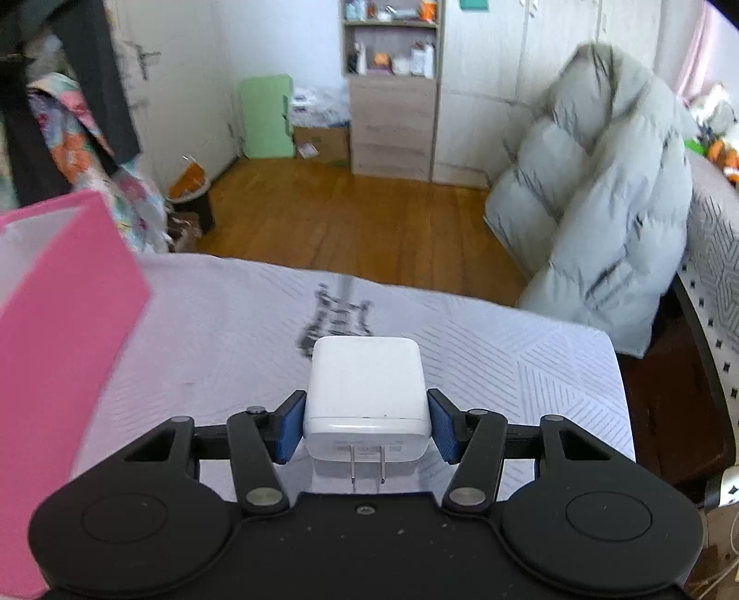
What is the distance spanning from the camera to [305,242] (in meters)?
1.466

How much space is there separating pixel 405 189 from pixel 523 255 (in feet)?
3.722

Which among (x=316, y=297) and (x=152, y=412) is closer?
(x=152, y=412)

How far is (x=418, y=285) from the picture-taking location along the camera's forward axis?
128.7 centimetres

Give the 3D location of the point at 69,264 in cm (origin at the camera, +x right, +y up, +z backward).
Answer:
(-18.7, 3.6, -15.8)

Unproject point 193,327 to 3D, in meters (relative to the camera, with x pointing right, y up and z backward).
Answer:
(-0.128, -0.004, -0.237)

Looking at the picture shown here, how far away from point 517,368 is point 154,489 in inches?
8.59

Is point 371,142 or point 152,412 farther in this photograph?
point 371,142

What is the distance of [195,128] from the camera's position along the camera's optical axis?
158.0cm

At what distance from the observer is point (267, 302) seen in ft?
0.825

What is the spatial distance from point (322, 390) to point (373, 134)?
1837mm

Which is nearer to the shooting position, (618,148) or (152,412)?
(152,412)

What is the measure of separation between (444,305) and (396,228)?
1337 millimetres

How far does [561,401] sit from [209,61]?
228.8 centimetres

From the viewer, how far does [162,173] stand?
4.281 feet

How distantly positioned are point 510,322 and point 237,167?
7.468ft

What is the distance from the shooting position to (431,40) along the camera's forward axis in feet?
4.275

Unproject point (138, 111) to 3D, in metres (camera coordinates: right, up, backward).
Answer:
(-1.031, 0.960, -1.104)

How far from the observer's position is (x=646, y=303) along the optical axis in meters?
0.558

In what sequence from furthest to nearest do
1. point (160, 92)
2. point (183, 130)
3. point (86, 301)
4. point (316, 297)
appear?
point (183, 130), point (160, 92), point (316, 297), point (86, 301)

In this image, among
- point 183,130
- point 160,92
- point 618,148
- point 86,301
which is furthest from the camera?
point 183,130

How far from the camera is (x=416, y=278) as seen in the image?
51.70 inches

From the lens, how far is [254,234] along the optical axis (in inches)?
59.95
